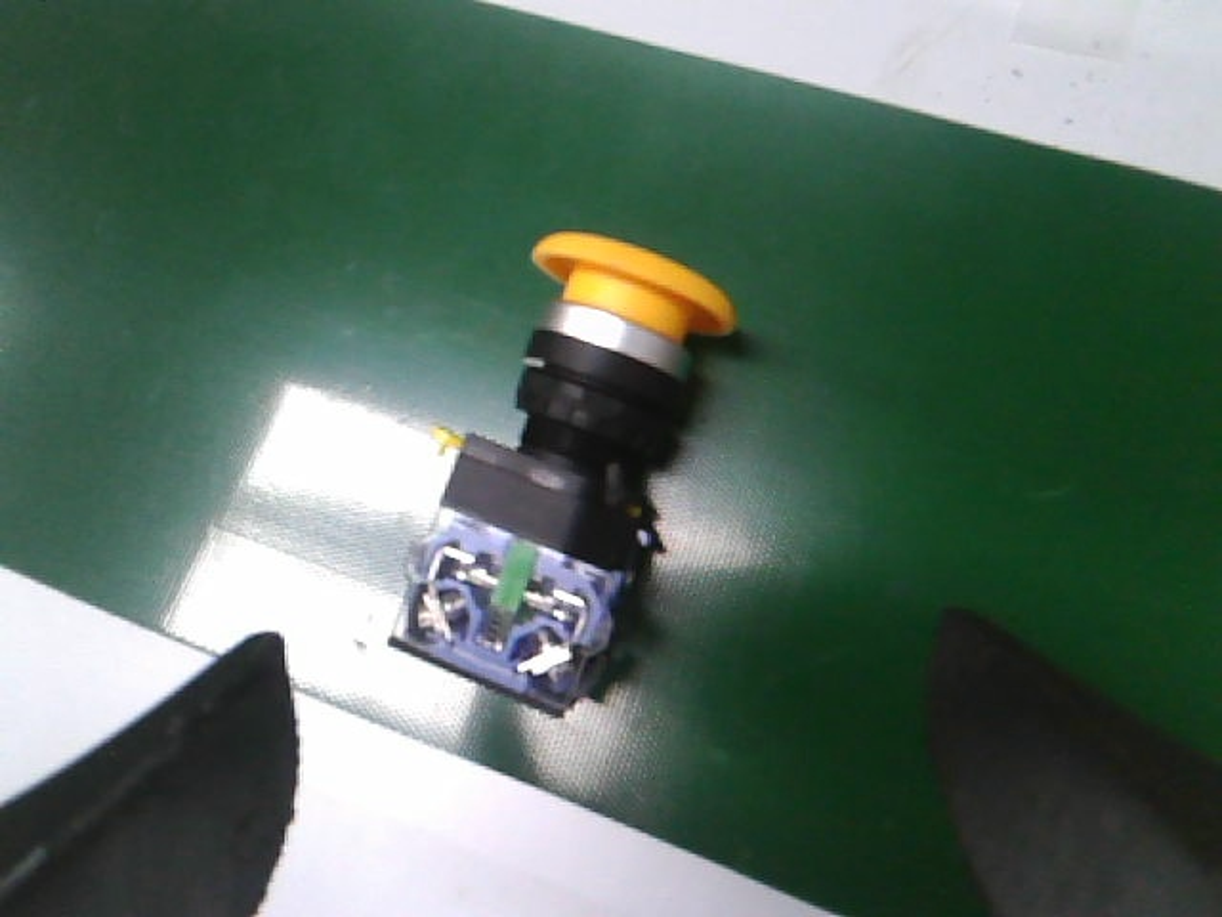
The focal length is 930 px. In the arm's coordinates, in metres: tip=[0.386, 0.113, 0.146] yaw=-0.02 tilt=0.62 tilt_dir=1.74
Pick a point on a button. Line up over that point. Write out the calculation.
Button: at (573, 470)
Spot straight below the gripper: (665, 685)
Error right in the image ≈ -0.012 m
Error up in the image ≈ 0.036 m
Image right, in the arm's axes = (cos(yaw), sin(yaw)) = (cos(-0.02), sin(-0.02)) = (1.000, -0.020)
Image up, in the arm's axes = (-sin(yaw), cos(yaw)) = (0.020, 1.000)
Move = error right × image right + error up × image up = -0.012 × (1.000, -0.020) + 0.036 × (0.020, 1.000) = (-0.011, 0.036) m
Target = tip + move = (0.386, 0.113) + (-0.011, 0.036) = (0.375, 0.149) m
Length of the move = √((-0.011)² + 0.036²) = 0.038 m
Already lined up (within 0.02 m)? 0.038 ≥ 0.02, so no
